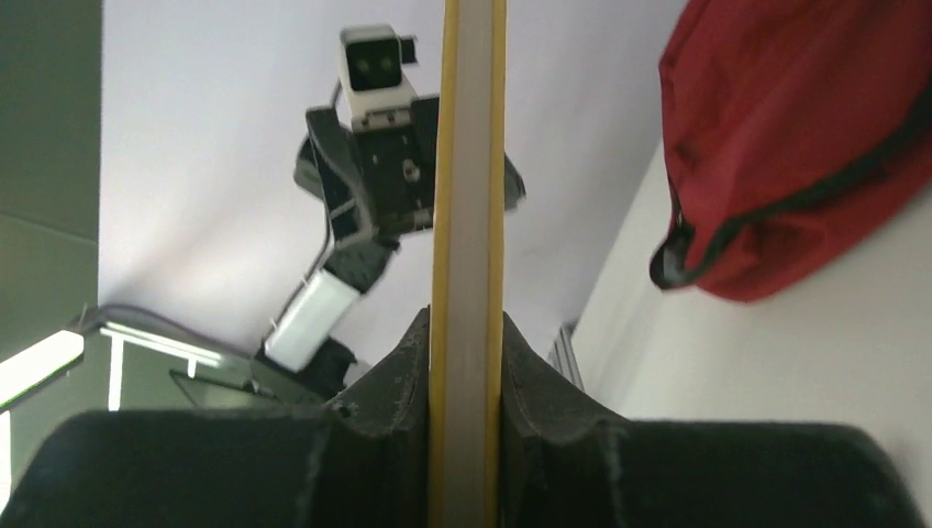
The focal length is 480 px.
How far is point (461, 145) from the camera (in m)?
0.097
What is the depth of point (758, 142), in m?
0.325
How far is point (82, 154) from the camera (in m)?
1.027
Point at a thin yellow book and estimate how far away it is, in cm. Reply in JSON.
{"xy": [466, 165], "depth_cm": 9.6}
